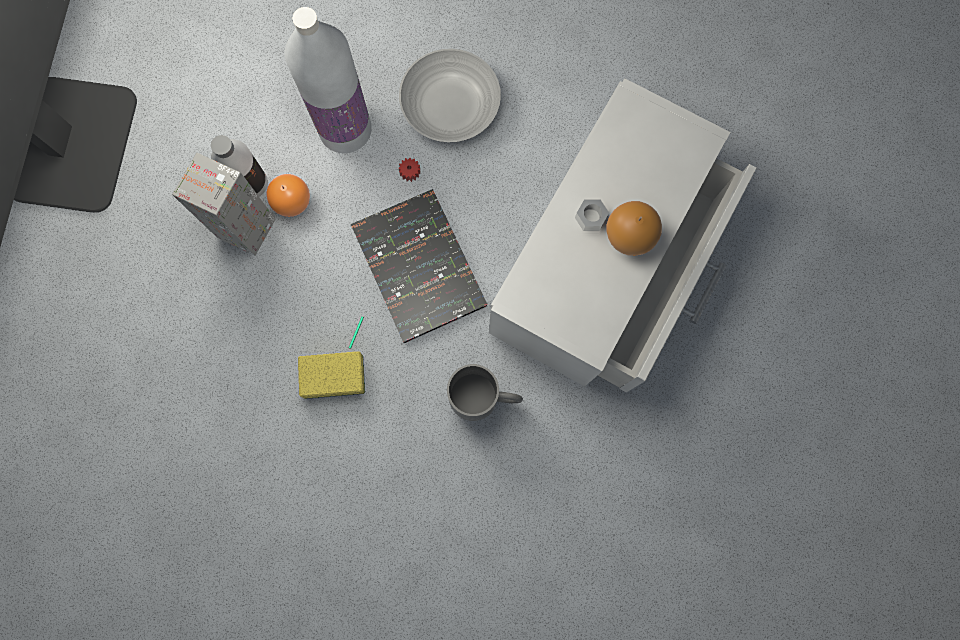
[request] distance from camera to the bottle at pixel (328, 82)?
[reply] around 1.050 meters
[request] Estimate the camera's range to the gear at pixel (409, 169).
[reply] around 1.263 meters
[request] Is distance camera to the mug at pixel (476, 392) smaller than 2.8 meters?
[reply] yes
[request] Depth estimate for the spot at (640, 185), please.
[reply] around 1.085 meters
[request] Depth to the spot at (271, 184), please.
[reply] around 1.200 meters
[request] Say the depth of the monitor at pixel (64, 136).
[reply] around 1.248 meters
[request] Estimate depth: the spot at (364, 61).
[reply] around 1.303 meters
[request] How far is the spot at (271, 282) from me, looking through this camera?
[reply] around 1.224 meters
